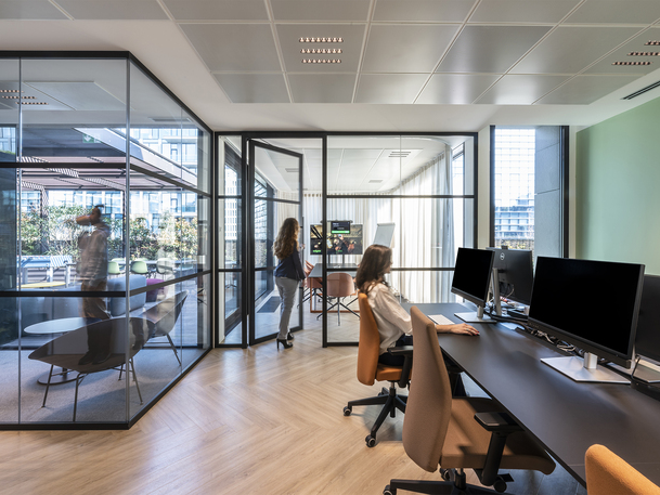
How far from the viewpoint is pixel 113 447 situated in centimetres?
223

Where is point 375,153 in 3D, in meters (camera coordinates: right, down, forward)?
(0.65, -1.34, 4.47)

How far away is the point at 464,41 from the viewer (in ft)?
7.46

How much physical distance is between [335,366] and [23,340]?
9.22 ft

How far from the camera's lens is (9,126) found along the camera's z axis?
2.36 meters

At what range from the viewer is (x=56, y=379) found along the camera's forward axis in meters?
2.44

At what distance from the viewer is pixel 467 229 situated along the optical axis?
445 cm

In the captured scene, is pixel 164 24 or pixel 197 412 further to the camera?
pixel 197 412

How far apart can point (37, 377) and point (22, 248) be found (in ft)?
3.30

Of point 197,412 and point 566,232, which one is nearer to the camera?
point 197,412

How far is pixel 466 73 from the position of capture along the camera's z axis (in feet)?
8.96

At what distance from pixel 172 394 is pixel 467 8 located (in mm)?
3858

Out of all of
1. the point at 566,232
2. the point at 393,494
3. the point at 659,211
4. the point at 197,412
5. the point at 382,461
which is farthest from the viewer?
the point at 566,232

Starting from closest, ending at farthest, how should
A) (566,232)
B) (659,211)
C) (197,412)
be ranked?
(197,412) → (659,211) → (566,232)

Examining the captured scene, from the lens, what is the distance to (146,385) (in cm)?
276

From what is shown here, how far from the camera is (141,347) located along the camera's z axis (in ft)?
8.83

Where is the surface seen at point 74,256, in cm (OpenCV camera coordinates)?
(-195, 7, 237)

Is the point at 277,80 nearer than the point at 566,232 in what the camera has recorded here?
Yes

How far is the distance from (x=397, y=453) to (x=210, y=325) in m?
2.96

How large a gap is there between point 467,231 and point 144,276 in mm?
3980

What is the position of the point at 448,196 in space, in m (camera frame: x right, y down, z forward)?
(1.66, -0.72, 4.42)

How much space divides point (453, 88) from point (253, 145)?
259 cm

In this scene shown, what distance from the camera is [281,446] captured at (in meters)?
2.26
